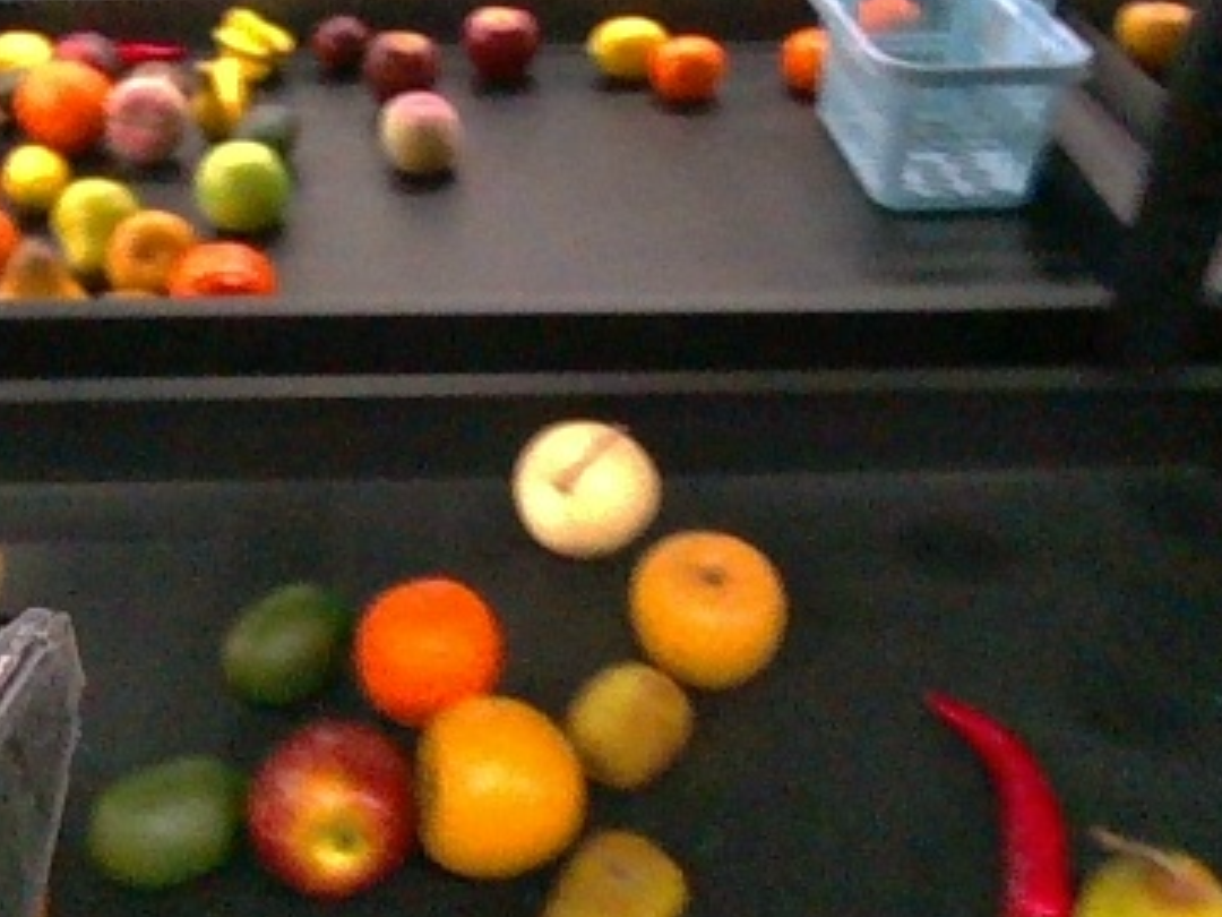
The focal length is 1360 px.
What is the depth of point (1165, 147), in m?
0.94
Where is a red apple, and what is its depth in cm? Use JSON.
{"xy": [330, 810], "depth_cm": 66.9}
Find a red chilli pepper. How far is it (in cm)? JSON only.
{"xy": [1026, 830], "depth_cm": 70.6}
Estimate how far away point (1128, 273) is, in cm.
99.5
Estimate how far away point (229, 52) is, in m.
1.76
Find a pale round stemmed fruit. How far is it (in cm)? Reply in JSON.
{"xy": [588, 490], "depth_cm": 90.5}
